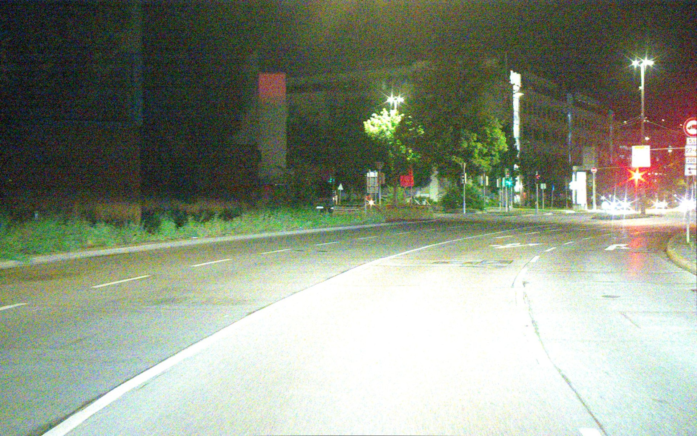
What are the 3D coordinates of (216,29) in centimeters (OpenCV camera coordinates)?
(-591, -831, 5671)

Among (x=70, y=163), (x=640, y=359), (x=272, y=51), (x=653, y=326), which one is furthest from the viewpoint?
(x=272, y=51)

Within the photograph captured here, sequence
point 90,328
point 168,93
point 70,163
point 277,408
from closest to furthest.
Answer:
point 277,408 < point 90,328 < point 70,163 < point 168,93

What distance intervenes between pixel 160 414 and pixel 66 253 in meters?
19.6

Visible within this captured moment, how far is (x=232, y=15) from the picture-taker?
6126 cm

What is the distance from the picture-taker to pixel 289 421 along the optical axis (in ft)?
27.9

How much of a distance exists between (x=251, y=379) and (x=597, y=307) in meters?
8.45

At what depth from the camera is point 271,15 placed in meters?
59.6

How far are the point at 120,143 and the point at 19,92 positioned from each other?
10.3 meters

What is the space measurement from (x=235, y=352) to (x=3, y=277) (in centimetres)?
1097

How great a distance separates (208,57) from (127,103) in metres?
9.77

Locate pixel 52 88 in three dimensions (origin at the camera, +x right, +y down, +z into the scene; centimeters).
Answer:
(-883, -375, 3744)

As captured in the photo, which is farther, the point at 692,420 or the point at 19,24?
the point at 19,24

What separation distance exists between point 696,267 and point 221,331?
49.2 ft

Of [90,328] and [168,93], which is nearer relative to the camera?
[90,328]

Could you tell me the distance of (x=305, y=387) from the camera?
32.5 ft

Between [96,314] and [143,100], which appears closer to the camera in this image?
[96,314]

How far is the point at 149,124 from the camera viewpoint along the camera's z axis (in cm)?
4952

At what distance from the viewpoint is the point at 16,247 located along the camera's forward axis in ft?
85.6

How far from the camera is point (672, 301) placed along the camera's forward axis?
61.3 ft

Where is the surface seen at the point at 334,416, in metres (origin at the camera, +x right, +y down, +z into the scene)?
(-0.08, 1.40, 8.67)

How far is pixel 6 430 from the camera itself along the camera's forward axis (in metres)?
8.09

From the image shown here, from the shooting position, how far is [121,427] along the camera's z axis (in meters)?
8.09
